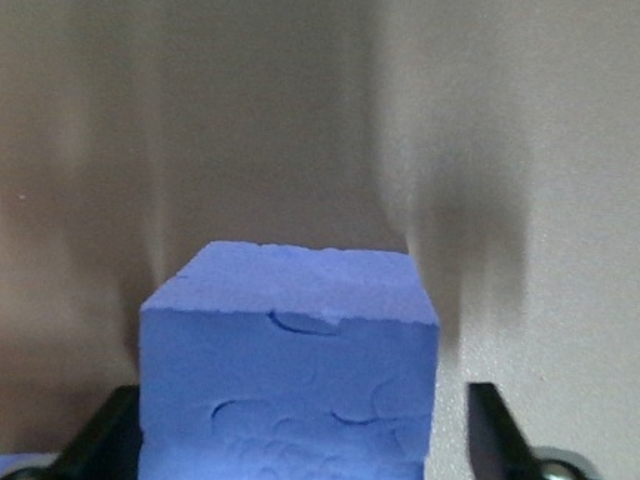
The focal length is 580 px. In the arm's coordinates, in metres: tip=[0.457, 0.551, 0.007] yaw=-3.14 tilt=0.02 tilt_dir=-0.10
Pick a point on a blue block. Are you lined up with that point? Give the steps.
Blue block: pixel (291, 390)
Going straight down, the gripper lands at: (308, 393)
Gap right in the picture ≈ 0.001 m
Gap up in the picture ≈ 0.023 m
Picture right, in the arm's axes = (cos(yaw), sin(yaw)) = (cos(-3.14), sin(-3.14)) = (-1.000, -0.002)
Picture up, in the arm's axes = (-sin(yaw), cos(yaw)) = (0.002, -1.000)
Move = gap right × picture right + gap up × picture up = 0.001 × (-1.000, -0.002) + 0.023 × (0.002, -1.000) = (-0.001, -0.023) m
Target = tip + move = (0.457, 0.551) + (-0.001, -0.023) = (0.456, 0.528) m
Length of the move = √((-0.001)² + (-0.023)²) = 0.023 m
Lined up (within 0.02 m)? 0.023 ≥ 0.02, so no
